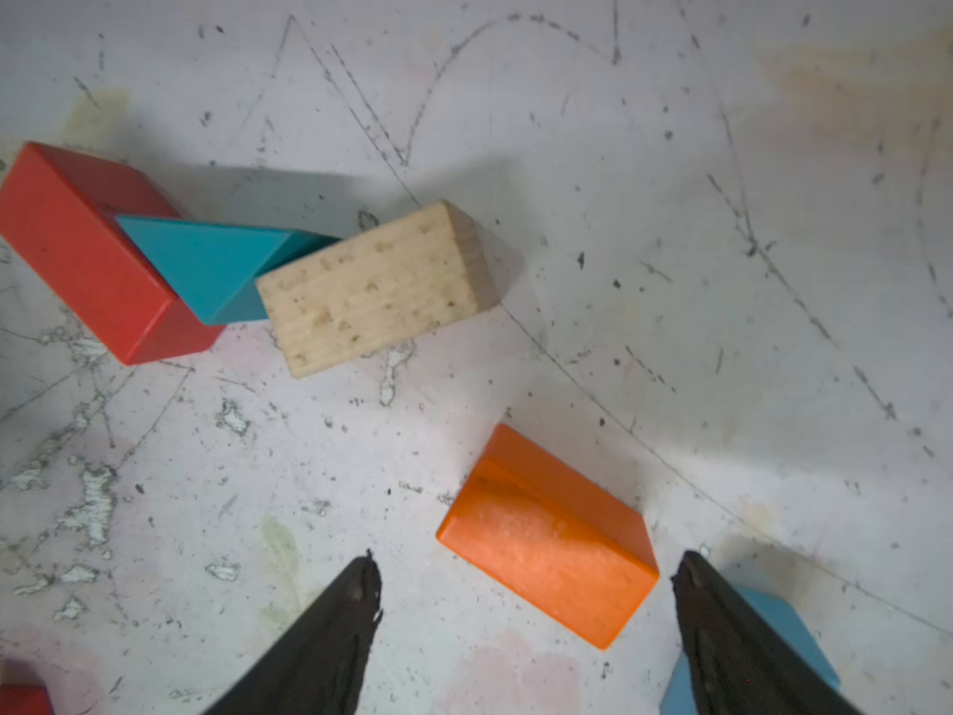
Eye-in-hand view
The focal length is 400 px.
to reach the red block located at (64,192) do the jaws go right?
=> No
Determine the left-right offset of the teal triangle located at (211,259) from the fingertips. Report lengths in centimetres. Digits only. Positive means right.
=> -8.9
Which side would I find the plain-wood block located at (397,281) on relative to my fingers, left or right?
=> left
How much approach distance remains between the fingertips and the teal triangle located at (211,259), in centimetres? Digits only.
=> 4.9
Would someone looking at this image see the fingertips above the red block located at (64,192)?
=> No
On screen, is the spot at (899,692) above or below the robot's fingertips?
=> Below
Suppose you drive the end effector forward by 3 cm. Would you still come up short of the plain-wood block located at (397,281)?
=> Yes
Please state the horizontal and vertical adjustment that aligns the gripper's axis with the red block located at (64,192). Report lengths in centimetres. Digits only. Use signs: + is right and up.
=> (-13.4, 7.5)
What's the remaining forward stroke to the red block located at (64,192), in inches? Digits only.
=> 2.3
